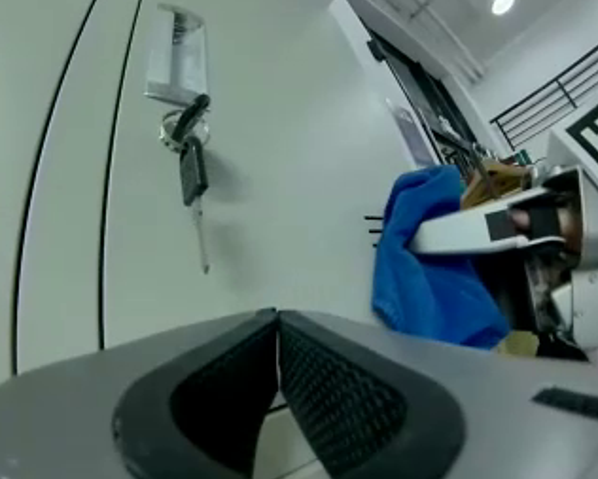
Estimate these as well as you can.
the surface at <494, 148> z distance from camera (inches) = 175.5
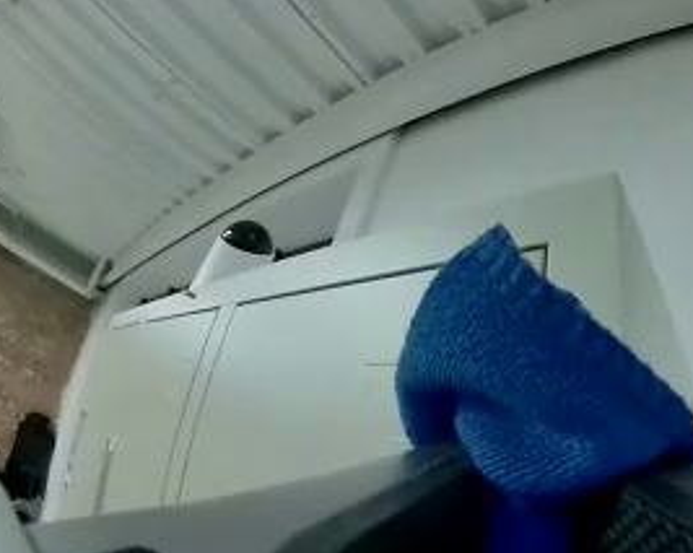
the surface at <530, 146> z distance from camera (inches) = 32.4
